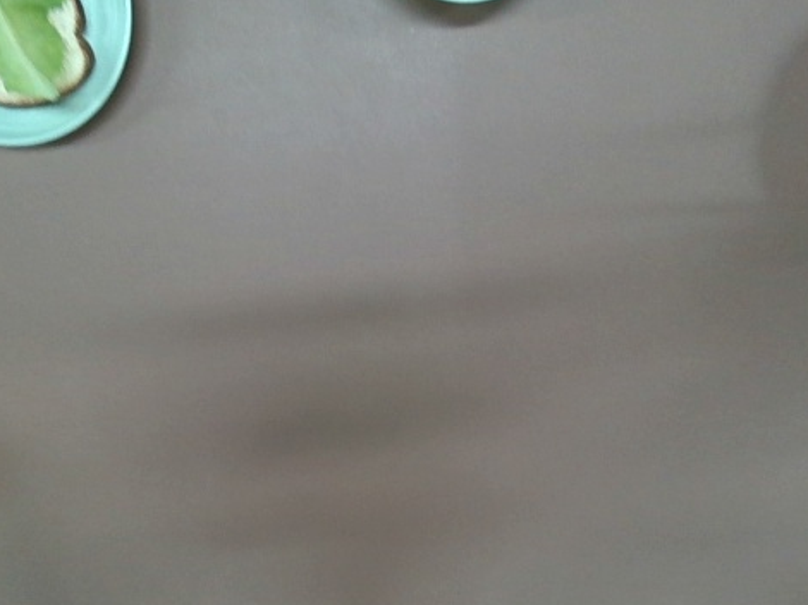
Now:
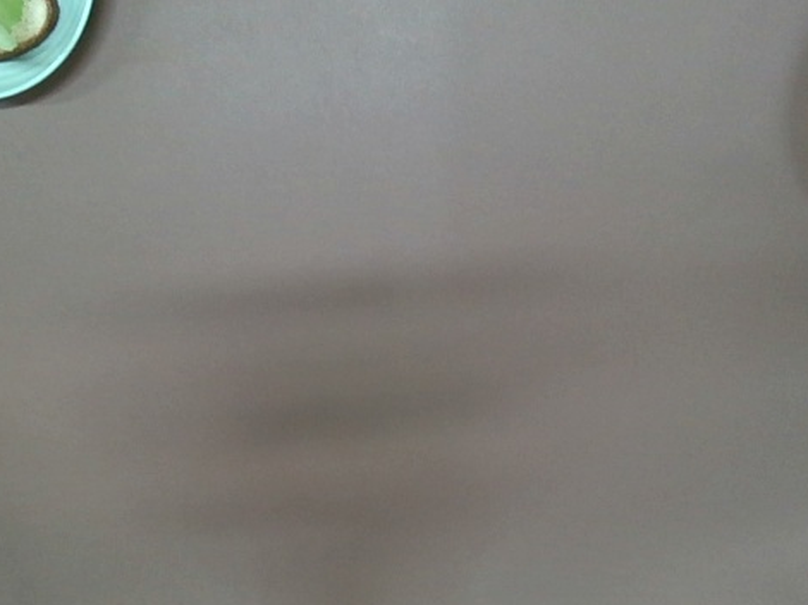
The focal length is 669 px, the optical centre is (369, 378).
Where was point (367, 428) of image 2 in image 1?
[382, 445]
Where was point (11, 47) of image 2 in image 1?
[52, 95]
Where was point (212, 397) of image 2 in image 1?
[235, 417]
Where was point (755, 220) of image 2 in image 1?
[746, 243]
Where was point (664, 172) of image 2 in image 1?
[659, 200]
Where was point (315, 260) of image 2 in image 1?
[332, 286]
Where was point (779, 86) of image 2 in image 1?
[764, 119]
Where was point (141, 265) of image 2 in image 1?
[169, 293]
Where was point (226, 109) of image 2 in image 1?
[248, 147]
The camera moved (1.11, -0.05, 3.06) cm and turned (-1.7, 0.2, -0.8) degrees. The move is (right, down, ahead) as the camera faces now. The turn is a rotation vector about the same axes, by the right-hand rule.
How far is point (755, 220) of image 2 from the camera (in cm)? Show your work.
In image 1: (746, 243)
Lens distortion: small
Without the rotation = (746, 243) rotated by (1.7, -0.2, 0.8) degrees = (747, 228)
Parallax in x = 747 - 755 = -8 px, too small to triangulate
Depth by eye ≈ 52.4 cm
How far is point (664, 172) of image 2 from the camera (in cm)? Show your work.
In image 1: (659, 200)
Lens distortion: small
Without the rotation = (659, 200) rotated by (1.7, -0.2, 0.8) degrees = (661, 183)
Parallax in y = 183 - 172 = 11 px
Pixels from centre = 183 - 378 = -195 px
Depth = (focal length × move down - pixels from centre × move ahead) / parallax = (669 × (-0.05) - (-195) × 3.06) / 11 = (-33.45 - (-596.7)) / 11 = 563.25 / 11 = 51.2 cm
